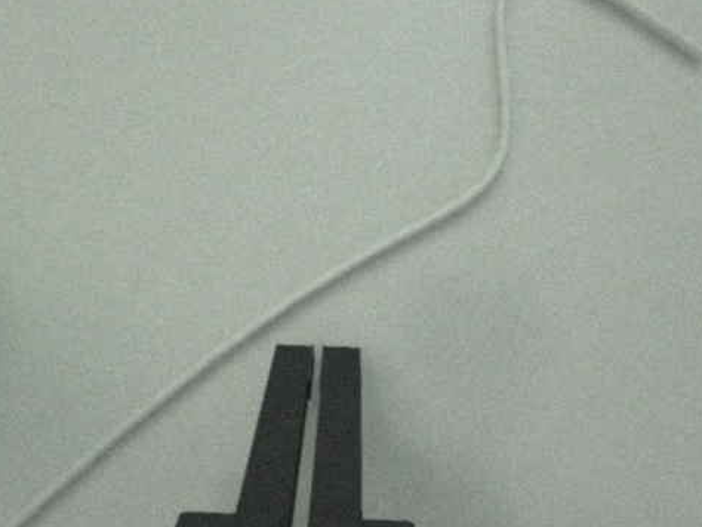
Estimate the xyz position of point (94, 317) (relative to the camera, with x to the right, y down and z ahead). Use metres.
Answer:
(-0.099, 0.021, 0.153)

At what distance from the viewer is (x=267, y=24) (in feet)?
0.57

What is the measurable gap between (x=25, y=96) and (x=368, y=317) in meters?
0.17

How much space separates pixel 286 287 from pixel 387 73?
9.8 cm

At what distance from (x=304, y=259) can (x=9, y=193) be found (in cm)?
12.4

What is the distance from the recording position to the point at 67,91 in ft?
0.55

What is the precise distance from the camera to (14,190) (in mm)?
162

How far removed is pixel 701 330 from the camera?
0.15m

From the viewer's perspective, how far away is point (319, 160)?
16.2cm

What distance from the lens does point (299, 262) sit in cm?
15.5

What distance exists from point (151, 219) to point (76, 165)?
41mm

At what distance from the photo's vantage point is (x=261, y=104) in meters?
0.17

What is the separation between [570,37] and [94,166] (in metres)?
0.20

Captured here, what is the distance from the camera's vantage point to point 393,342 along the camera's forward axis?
0.15 metres

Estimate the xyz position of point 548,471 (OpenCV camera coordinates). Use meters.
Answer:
(0.069, 0.073, 0.142)

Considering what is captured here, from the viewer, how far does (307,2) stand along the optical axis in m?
0.17

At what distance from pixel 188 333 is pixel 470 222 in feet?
0.38

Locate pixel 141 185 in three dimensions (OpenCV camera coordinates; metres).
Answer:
(-0.085, -0.031, 0.161)
